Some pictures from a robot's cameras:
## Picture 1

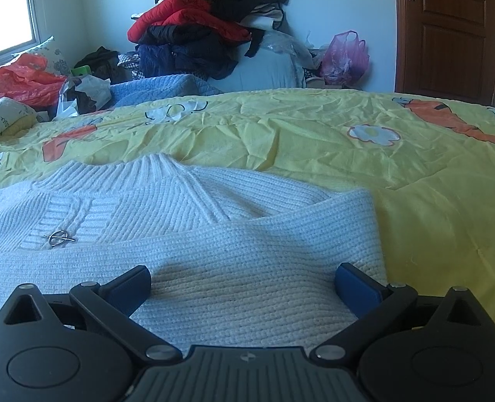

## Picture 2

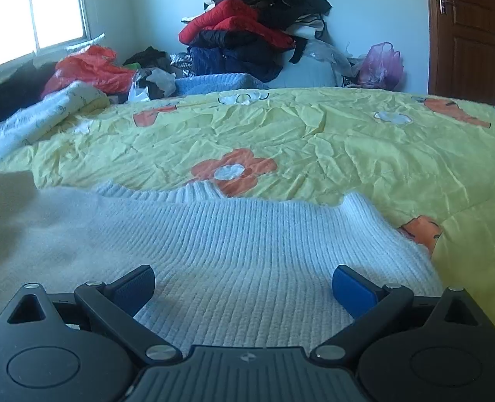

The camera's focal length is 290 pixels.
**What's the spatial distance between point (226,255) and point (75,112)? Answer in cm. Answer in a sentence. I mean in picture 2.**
The distance from point (226,255) to point (75,112) is 67.7cm.

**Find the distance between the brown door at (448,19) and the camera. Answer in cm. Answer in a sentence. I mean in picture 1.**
Seen from the camera, the brown door at (448,19) lies at a depth of 129.2cm.

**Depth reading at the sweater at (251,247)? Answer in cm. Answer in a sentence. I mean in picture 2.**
Seen from the camera, the sweater at (251,247) lies at a depth of 15.4cm.

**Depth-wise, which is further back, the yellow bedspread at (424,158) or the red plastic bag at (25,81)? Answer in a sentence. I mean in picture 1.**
Between the yellow bedspread at (424,158) and the red plastic bag at (25,81), the greater distance from the camera belongs to the red plastic bag.

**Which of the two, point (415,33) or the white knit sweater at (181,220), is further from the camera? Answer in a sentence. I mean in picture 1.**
From the camera's viewpoint, the farther of point (415,33) and the white knit sweater at (181,220) is point (415,33).

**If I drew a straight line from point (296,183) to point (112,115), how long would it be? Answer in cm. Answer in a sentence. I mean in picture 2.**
In the real scene, point (296,183) and point (112,115) are separated by 55.1cm, point to point.

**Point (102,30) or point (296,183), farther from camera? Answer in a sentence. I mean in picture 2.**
Ranking point (102,30) and point (296,183) by depth, the farther comes out as point (102,30).

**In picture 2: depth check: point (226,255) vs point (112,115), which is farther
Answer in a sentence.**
Looking at point (226,255) and point (112,115), the one further back is point (112,115).

